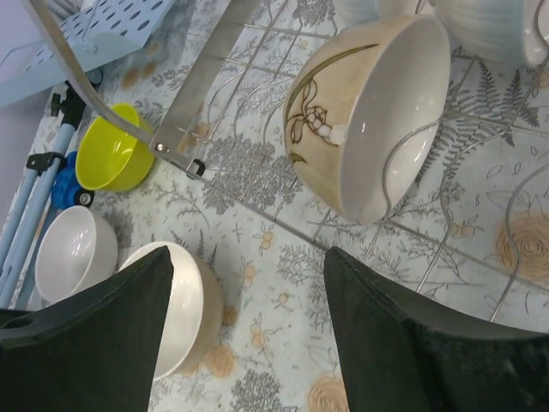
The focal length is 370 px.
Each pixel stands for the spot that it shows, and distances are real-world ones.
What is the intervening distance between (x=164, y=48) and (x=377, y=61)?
443 mm

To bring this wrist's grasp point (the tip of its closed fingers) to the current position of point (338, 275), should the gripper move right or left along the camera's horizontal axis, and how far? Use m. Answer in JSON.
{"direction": "right", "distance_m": 0.033}

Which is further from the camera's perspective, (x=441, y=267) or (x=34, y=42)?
(x=34, y=42)

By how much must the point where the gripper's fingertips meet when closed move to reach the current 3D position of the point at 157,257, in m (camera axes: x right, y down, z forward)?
(-0.030, -0.002, -0.020)

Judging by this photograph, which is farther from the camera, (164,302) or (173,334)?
(173,334)

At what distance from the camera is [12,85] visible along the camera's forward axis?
0.541 meters

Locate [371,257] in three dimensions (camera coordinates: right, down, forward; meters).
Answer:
(0.074, 0.039, 0.292)

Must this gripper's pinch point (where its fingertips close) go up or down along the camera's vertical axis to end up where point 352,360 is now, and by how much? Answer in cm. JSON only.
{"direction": "down", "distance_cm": 2.6}

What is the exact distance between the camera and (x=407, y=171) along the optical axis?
0.260 m

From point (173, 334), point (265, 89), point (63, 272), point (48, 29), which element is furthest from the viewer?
point (63, 272)

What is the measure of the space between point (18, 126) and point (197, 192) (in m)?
0.503

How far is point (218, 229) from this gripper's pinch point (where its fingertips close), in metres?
0.229

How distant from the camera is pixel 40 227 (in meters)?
0.480

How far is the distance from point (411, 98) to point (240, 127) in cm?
20.2

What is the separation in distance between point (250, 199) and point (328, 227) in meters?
0.087

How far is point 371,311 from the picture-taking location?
0.095m

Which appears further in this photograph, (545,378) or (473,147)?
(473,147)

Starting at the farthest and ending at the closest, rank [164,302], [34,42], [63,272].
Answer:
[34,42]
[63,272]
[164,302]

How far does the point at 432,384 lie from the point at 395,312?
0.071 ft

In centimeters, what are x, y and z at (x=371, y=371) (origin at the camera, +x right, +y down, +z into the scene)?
(2.4, 4.2, 9.4)

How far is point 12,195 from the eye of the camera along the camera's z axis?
2.162 feet

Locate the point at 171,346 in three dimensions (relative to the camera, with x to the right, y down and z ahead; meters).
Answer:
(-0.100, 0.135, 0.348)

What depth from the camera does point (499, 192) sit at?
0.866 ft

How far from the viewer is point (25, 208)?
0.487m

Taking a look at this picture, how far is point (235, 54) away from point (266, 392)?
0.367 metres

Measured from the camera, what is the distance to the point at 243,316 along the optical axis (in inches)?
12.93

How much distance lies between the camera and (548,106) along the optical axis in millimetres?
267
